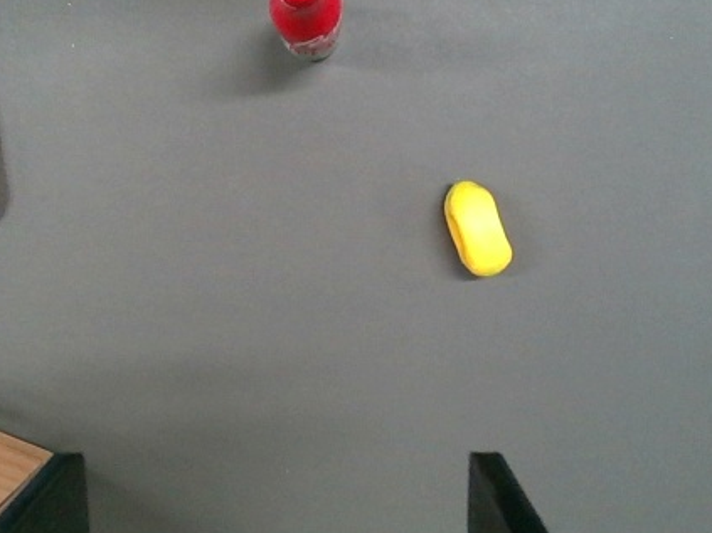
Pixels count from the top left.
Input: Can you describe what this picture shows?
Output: A smooth, rounded yellow object and part of a red item sit on a plain surface, with two dark gripper fingers at the bottom edge.
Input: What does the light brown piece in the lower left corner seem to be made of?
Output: Wood
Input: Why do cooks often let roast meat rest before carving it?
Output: Resting helps the meat hold on to more of its juices when it is cut.
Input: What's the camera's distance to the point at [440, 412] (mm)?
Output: 629
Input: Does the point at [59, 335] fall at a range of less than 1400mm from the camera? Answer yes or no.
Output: yes
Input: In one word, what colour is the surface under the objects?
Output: Gray
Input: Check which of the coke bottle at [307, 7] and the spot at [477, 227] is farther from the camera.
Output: spot at [477, 227]
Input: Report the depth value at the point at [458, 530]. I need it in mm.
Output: 653
